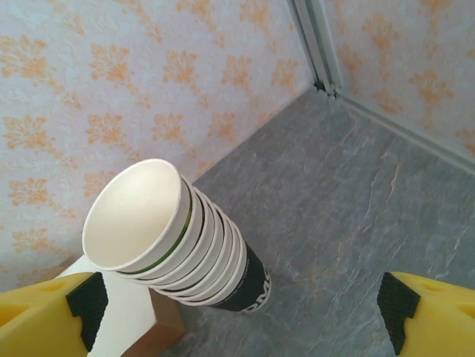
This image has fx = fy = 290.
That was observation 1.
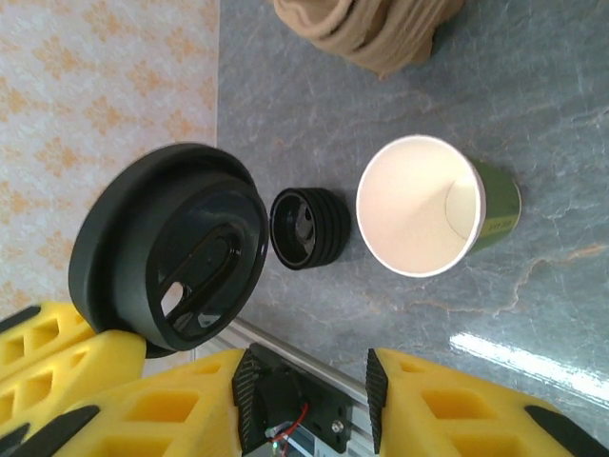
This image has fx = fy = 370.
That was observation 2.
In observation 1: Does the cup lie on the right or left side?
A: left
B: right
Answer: A: left
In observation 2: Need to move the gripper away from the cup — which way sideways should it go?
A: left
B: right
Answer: A: left
